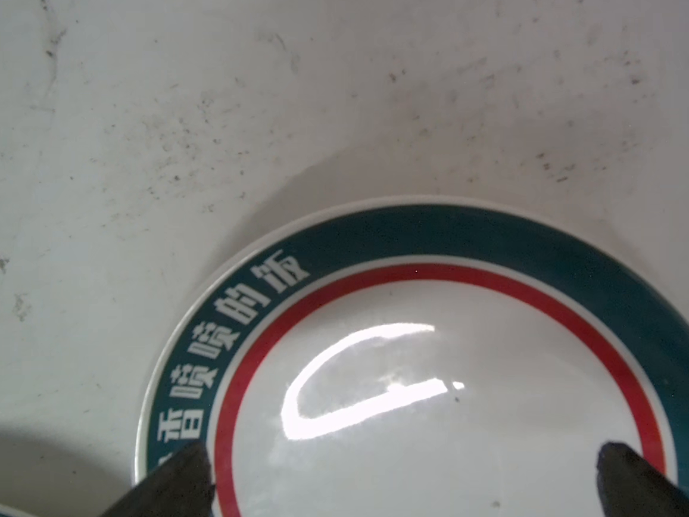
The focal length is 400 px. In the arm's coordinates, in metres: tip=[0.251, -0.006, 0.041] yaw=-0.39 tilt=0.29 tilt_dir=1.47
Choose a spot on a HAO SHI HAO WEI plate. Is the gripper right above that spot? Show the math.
HAO SHI HAO WEI plate: pixel (407, 369)
Going straight down, the gripper lands at: (408, 377)
Offset right in the picture: about 0.000 m
Offset up in the picture: about 0.003 m
Picture right, in the arm's axes = (cos(yaw), sin(yaw)) = (cos(-0.39), sin(-0.39)) = (0.925, -0.380)
Picture up, in the arm's axes = (-sin(yaw), cos(yaw)) = (0.380, 0.925)
Move = offset right * picture right + offset up * picture up = 0.000 * (0.925, -0.380) + 0.003 * (0.380, 0.925) = (0.001, 0.003) m
New position = tip + move = (0.251, -0.006) + (0.001, 0.003) = (0.252, -0.003) m
Distance to move = sqrt(0.001^2 + 0.003^2) = 0.003 m
Lined up (within 0.02 m)? 0.003 < 0.02, so yes
